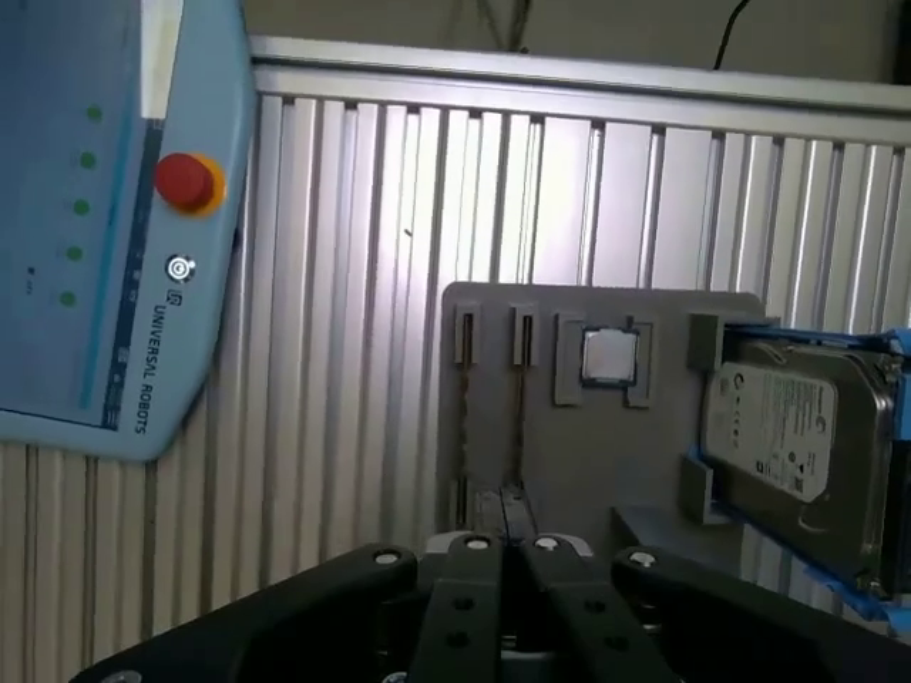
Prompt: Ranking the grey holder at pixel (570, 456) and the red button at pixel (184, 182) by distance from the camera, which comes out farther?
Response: The grey holder

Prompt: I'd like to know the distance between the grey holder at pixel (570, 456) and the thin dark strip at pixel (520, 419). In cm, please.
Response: 4.2cm

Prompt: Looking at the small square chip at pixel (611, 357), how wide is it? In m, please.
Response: 0.034m

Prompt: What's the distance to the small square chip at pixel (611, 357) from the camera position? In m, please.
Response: 0.352m

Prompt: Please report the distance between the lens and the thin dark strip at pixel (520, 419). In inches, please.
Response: 14.2in

